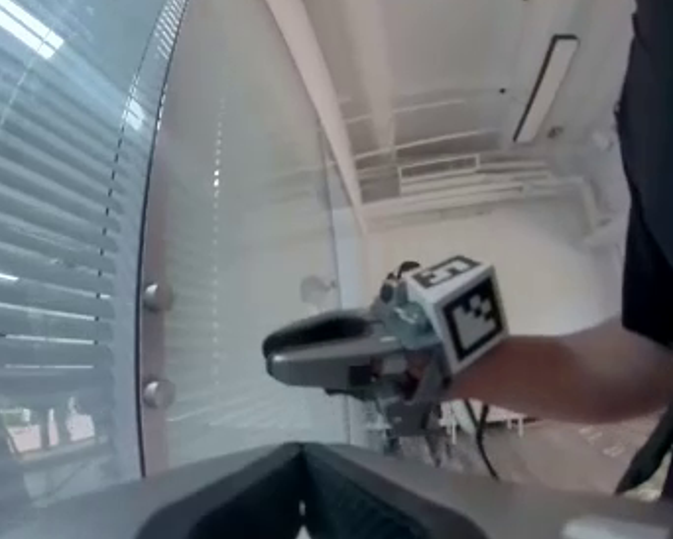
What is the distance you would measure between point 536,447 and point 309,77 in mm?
3316

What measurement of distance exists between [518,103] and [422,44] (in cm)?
120.8

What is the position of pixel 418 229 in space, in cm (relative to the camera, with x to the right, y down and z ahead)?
(97.3, -48.3, 357.5)

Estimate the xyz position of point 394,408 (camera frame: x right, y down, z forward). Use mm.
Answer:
(54, 121, 249)

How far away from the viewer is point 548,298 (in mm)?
2980

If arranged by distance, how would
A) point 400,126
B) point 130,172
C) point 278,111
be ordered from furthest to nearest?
point 400,126
point 278,111
point 130,172

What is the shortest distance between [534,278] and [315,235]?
119.71 inches

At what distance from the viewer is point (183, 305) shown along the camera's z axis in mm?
302

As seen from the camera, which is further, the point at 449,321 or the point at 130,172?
the point at 130,172

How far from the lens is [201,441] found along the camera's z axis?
0.932ft

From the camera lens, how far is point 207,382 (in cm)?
32.3

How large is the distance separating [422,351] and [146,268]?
0.256m

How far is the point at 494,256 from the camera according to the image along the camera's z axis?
128.19 inches

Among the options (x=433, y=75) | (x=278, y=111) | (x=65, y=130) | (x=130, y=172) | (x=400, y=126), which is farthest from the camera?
(x=400, y=126)

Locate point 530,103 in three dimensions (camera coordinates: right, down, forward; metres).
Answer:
(1.451, -1.226, 1.943)

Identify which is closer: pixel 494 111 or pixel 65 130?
pixel 65 130

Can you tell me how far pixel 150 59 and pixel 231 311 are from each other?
14.46 inches

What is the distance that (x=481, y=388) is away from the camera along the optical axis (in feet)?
0.824

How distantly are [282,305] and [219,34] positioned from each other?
0.579 m

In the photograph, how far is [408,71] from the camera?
2323 millimetres

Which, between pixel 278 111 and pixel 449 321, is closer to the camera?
pixel 449 321

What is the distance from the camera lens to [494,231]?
10.977 feet

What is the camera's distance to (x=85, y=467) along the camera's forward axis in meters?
0.156
